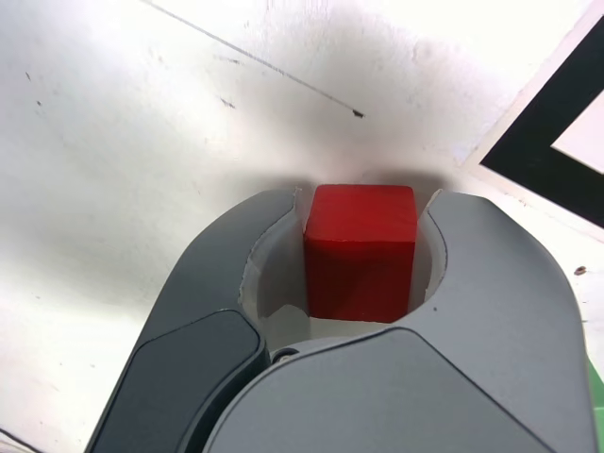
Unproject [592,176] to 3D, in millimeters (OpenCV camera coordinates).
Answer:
(116, -20, 144)

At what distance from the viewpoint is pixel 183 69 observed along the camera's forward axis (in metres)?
0.145

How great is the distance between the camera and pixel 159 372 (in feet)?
0.215

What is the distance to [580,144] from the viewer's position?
138mm

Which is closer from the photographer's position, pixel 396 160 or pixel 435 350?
pixel 435 350

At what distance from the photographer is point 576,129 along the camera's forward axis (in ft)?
0.444

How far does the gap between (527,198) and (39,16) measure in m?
0.208

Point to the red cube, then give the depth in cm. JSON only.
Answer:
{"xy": [360, 250], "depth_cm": 12.2}

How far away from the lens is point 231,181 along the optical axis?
0.558ft

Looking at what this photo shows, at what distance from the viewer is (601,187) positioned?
0.146 m

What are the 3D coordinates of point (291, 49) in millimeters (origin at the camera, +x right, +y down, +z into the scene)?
(-3, -65, 135)

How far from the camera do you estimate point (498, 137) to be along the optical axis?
14.1 centimetres

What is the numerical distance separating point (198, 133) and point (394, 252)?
0.097 metres

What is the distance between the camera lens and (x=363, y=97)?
0.140 m

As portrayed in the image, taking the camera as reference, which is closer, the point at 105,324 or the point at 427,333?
the point at 427,333

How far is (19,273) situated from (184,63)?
0.601ft

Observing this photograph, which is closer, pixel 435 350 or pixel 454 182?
pixel 435 350

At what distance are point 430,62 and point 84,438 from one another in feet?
1.401
